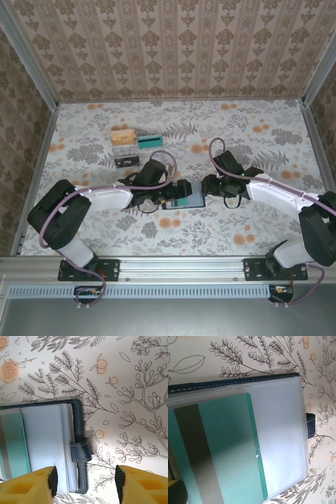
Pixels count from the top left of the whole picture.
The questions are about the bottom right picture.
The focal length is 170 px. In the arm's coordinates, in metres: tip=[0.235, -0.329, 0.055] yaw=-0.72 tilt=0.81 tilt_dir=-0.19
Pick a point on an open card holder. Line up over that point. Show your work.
Open card holder: at (281, 417)
Spot straight below the gripper: (236, 473)
Gap right in the image ≈ 0.043 m
Gap up in the image ≈ 0.038 m
Image right, in the arm's axes = (cos(yaw), sin(yaw)) = (cos(-0.72), sin(-0.72)) = (0.752, -0.659)
Image up, in the arm's axes = (-sin(yaw), cos(yaw)) = (0.659, 0.752)
Move = gap right · image right + gap up · image up = 0.043 · (0.752, -0.659) + 0.038 · (0.659, 0.752) = (0.057, 0.000) m
Target = tip + move = (0.235, -0.329) + (0.057, 0.000) = (0.292, -0.329) m
Length of the move = √(0.057² + 0.000²) = 0.057 m
Lined up before the move (within 0.02 m)? 0.057 ≥ 0.02, so no
